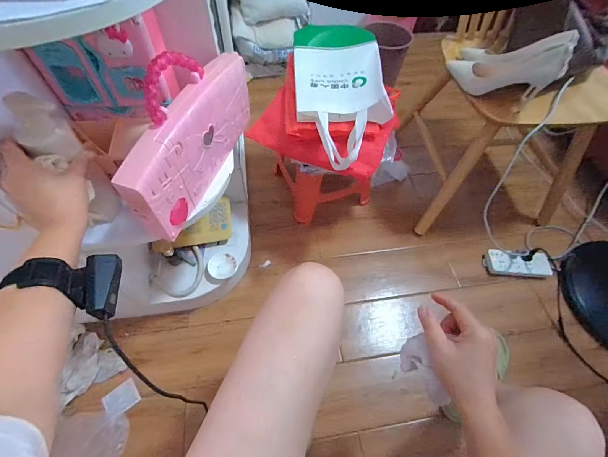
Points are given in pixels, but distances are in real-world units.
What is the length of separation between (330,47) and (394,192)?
23.06 inches

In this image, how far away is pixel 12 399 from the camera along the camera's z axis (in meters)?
0.226

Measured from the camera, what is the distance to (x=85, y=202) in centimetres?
39.1

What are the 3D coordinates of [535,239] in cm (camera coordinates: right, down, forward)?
(78.4, 3.5, 101.6)

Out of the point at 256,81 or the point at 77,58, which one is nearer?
the point at 77,58

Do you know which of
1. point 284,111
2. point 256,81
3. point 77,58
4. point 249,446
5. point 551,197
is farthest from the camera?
point 256,81

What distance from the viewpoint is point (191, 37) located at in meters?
0.693

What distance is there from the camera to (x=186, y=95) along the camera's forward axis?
45.9 centimetres

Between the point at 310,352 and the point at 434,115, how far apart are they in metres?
1.469

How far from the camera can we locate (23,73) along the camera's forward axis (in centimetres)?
42.9

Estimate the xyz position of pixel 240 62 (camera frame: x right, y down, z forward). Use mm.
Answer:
(-117, -304, 550)

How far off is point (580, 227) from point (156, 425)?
1409 millimetres

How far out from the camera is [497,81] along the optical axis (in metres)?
0.697

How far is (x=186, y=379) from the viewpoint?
28.88 inches

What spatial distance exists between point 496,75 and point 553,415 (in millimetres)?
681

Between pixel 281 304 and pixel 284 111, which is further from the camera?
pixel 284 111

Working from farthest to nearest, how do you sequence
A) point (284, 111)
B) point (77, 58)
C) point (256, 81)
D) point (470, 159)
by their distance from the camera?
point (256, 81)
point (470, 159)
point (284, 111)
point (77, 58)

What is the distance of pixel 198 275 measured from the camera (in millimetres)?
794

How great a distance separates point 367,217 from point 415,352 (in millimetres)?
693

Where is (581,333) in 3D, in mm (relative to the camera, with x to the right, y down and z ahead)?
(756, 285, 819)

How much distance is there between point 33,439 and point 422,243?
983 mm

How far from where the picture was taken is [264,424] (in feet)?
1.099

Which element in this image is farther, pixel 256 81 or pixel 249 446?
pixel 256 81
